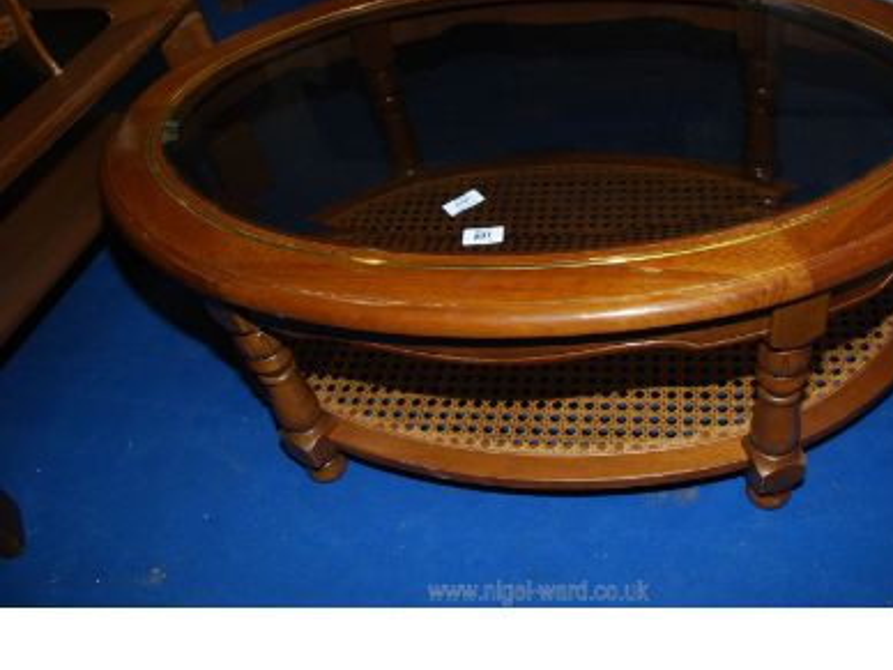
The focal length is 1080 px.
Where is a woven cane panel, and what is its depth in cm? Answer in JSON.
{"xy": [576, 392], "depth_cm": 142.2}
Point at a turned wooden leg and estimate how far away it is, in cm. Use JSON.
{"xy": [781, 401], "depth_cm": 120.0}
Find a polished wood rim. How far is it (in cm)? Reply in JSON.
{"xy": [574, 275], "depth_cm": 106.9}
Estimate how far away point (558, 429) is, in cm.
137.2
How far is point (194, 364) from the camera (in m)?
1.658
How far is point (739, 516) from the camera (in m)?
1.355
